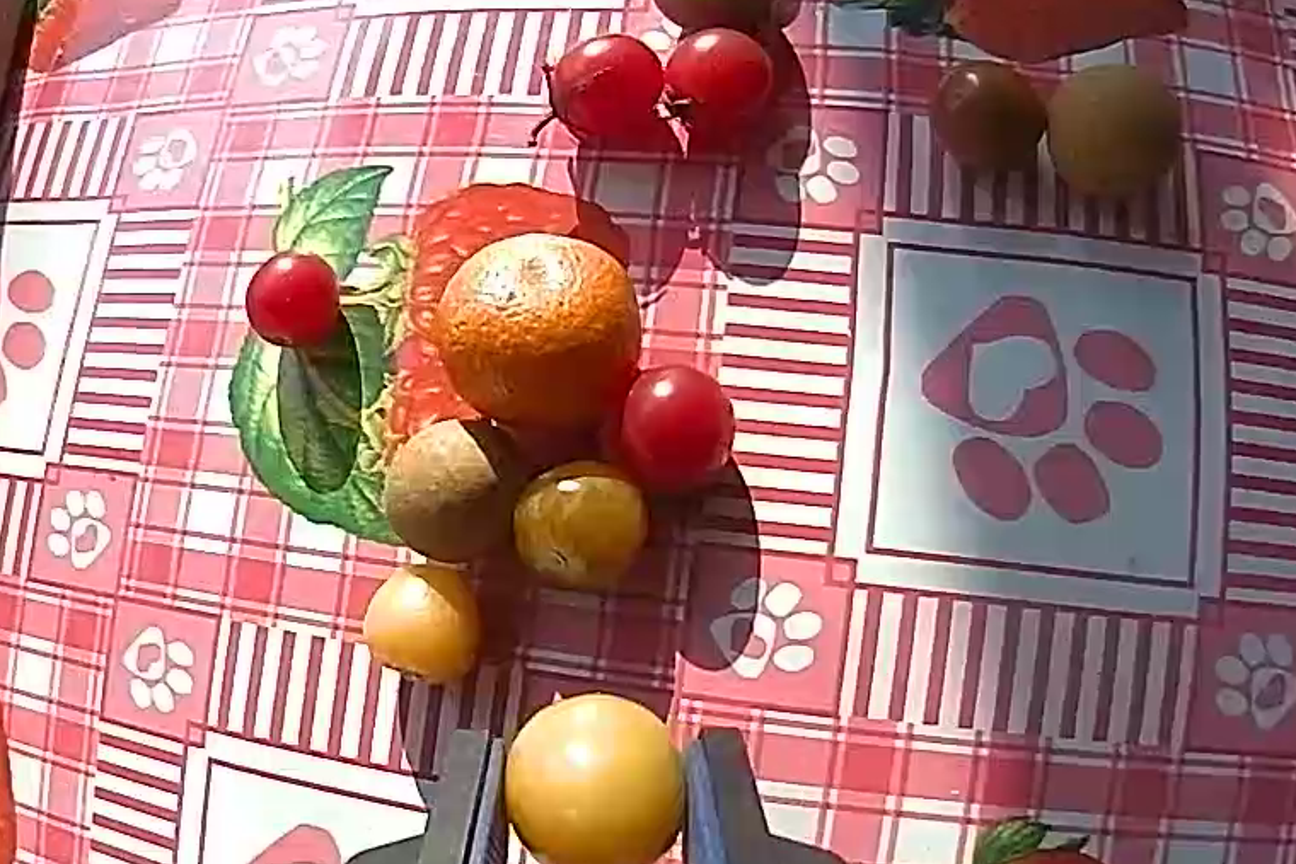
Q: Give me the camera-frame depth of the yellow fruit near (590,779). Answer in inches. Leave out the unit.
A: 4.4
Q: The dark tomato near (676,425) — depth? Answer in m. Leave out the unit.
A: 0.180
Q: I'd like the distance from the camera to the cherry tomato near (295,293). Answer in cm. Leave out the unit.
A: 20.5
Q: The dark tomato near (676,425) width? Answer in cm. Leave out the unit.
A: 2.1
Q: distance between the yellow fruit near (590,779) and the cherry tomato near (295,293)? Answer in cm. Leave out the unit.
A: 13.3
